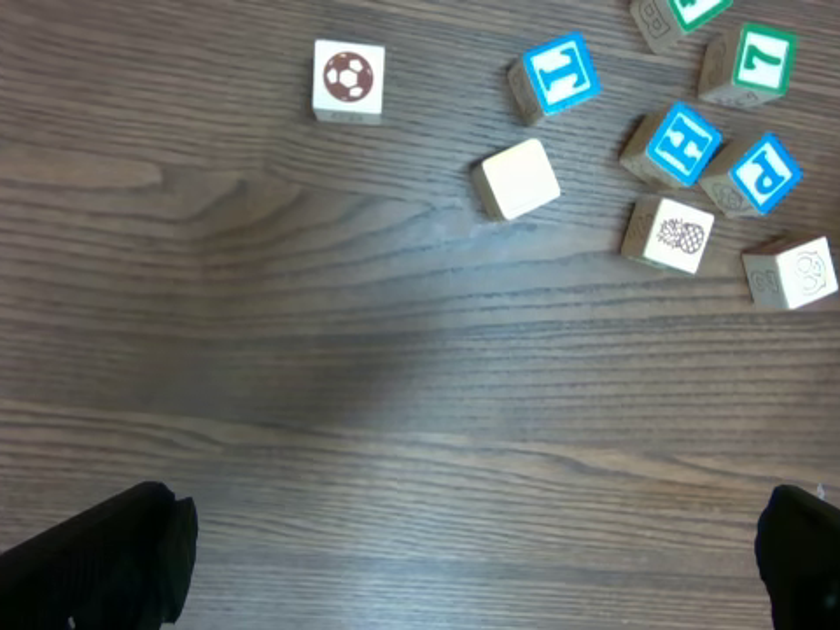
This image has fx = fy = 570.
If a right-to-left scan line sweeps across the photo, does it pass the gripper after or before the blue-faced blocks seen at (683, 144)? after
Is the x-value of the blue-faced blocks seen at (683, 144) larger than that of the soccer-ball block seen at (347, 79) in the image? yes
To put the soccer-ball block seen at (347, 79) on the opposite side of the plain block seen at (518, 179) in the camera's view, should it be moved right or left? right
